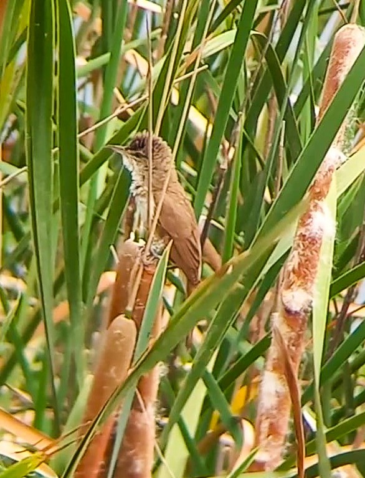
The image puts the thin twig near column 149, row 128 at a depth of 29.4 inches.
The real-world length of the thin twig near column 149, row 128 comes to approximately 5.2 inches.
